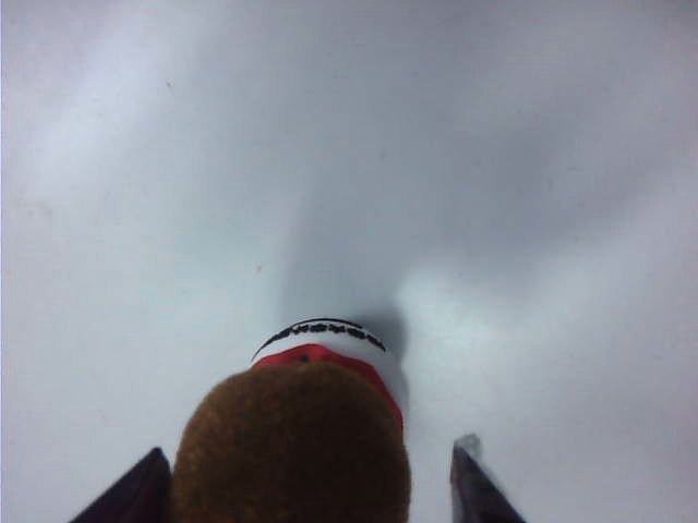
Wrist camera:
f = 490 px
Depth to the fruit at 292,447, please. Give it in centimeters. 8.3 cm
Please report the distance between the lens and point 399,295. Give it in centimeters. 18.2 cm
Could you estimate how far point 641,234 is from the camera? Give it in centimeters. 16.6 cm
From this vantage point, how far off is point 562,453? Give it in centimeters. 19.0 cm
